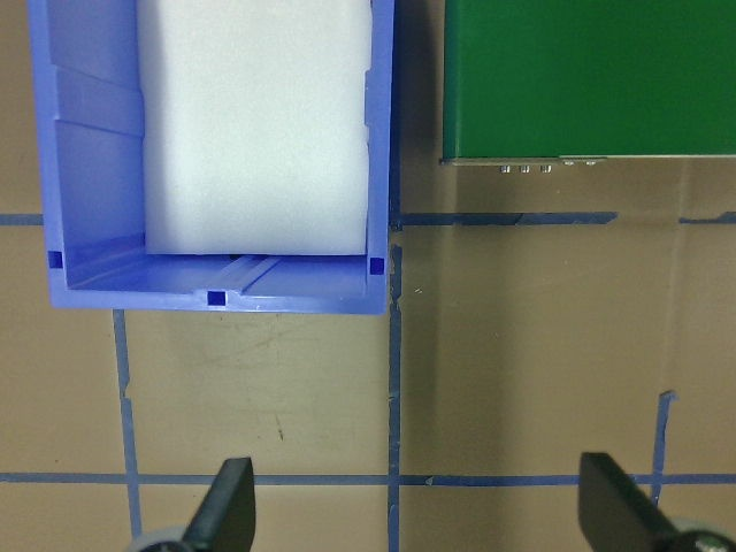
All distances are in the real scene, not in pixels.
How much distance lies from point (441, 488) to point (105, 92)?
1.388 ft

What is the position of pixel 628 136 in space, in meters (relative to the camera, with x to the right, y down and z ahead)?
(0.174, -0.095, 0.361)

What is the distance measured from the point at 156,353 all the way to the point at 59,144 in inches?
8.69

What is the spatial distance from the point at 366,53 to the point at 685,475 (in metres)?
0.462

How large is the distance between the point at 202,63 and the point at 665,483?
0.534 m

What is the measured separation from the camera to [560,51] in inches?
13.86

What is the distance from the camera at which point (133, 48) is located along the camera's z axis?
1.277ft

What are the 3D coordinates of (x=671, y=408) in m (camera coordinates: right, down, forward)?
(0.266, 0.118, 0.473)

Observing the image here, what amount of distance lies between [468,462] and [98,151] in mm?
393

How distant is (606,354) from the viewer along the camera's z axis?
46.5 cm

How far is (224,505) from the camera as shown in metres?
0.116

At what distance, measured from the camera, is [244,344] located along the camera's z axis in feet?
1.546

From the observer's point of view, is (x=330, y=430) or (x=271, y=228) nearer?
(x=271, y=228)

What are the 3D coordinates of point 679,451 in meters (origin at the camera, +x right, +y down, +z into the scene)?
(0.277, 0.158, 0.480)

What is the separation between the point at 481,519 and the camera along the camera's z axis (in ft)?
1.632

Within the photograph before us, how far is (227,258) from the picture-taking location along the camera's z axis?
16.68 inches

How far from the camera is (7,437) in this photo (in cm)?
49.4

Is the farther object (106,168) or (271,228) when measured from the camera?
(271,228)

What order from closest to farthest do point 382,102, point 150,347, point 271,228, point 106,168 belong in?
1. point 382,102
2. point 106,168
3. point 271,228
4. point 150,347

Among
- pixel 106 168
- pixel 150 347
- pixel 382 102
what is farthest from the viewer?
pixel 150 347

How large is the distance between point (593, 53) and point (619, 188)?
12.7cm

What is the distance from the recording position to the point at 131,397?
48.4 centimetres

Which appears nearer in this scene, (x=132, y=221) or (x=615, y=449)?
(x=132, y=221)
